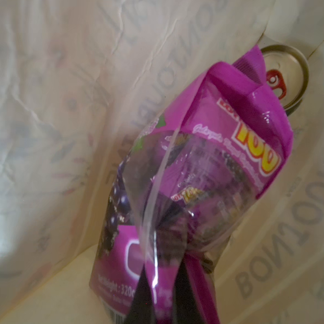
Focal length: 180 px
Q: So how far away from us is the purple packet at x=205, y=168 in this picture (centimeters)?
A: Depth: 8 cm.
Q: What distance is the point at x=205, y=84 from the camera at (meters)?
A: I'd estimate 0.09 m.
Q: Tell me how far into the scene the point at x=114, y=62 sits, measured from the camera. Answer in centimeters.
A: Its depth is about 12 cm.
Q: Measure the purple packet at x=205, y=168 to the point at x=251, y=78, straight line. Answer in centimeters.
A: It comes to 6 cm.
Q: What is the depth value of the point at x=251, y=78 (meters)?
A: Approximately 0.10 m.
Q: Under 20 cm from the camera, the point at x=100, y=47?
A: yes
